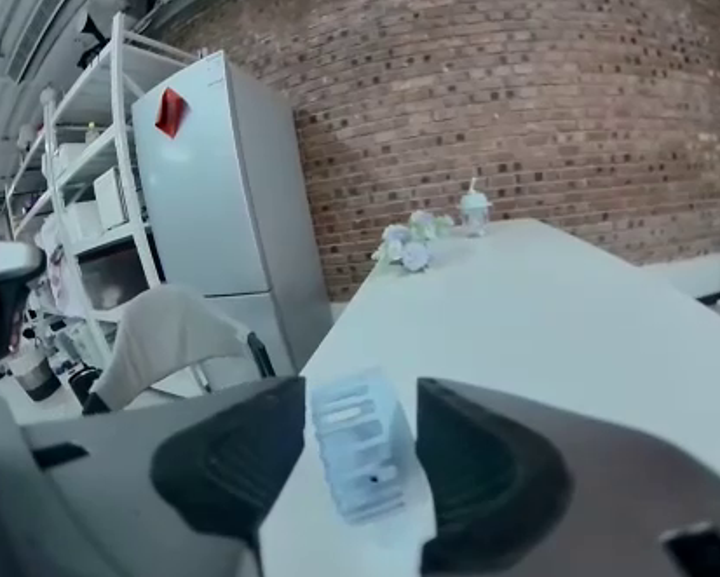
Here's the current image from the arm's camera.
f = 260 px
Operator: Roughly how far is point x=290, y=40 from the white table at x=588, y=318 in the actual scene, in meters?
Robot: Roughly 1.702 meters.
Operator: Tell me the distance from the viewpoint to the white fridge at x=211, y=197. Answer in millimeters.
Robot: Roughly 800 millimeters.
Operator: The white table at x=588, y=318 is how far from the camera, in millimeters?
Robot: Roughly 318 millimeters.
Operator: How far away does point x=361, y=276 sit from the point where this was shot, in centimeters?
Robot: Roughly 147.2 centimeters.
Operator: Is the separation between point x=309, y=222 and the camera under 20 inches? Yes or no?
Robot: No.
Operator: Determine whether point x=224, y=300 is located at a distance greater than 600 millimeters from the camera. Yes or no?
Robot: Yes.
